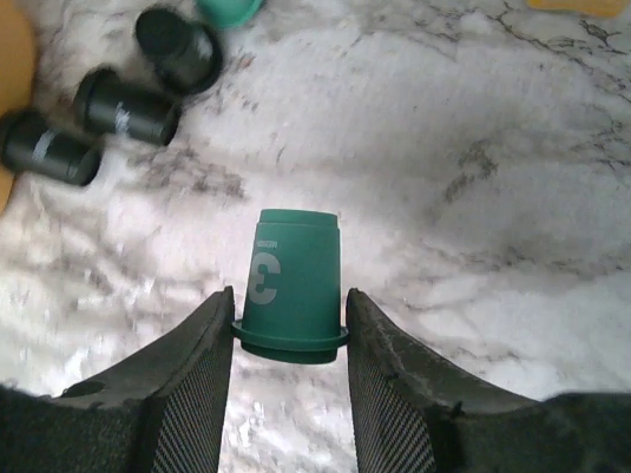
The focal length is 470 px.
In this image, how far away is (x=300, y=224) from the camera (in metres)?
0.131

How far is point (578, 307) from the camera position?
0.707 feet

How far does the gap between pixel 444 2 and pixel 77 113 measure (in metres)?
0.182

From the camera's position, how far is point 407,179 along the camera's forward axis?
226 mm

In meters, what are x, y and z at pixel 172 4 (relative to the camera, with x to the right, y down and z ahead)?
(-0.075, -0.122, 0.242)

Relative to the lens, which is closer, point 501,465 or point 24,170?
point 501,465

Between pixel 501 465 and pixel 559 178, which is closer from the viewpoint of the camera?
pixel 501 465

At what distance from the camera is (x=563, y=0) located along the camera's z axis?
20.5 centimetres

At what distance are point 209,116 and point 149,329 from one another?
11.7cm

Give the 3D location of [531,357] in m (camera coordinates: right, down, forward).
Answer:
(0.101, 0.057, 0.218)

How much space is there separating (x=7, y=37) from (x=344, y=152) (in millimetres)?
174

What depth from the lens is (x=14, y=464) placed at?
0.123ft

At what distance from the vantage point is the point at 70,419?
0.042 meters

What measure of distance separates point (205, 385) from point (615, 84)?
0.726ft

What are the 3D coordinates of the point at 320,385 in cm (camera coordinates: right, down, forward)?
(0.2, 7.5, 23.1)

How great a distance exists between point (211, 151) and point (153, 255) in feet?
0.206

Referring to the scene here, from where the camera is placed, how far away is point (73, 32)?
9.84 inches

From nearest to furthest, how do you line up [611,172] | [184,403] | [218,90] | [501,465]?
[501,465]
[184,403]
[611,172]
[218,90]

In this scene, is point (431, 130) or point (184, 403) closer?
point (184, 403)

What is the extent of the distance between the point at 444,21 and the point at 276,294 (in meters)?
0.169

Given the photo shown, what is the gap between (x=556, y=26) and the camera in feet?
0.714

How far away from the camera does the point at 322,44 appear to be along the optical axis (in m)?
0.232

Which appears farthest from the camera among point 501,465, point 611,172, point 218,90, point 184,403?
point 218,90
